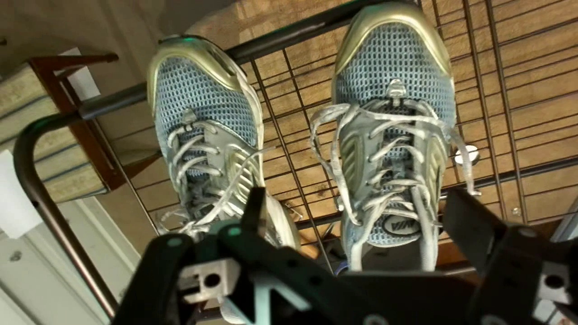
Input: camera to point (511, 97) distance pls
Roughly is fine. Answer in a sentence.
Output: From the lens, point (511, 97) is about 575 millimeters away.
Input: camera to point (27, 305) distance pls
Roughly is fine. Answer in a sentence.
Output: From the lens, point (27, 305) is about 1277 millimeters away.
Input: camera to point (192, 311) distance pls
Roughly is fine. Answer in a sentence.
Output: From the lens, point (192, 311) is about 108 millimeters away.
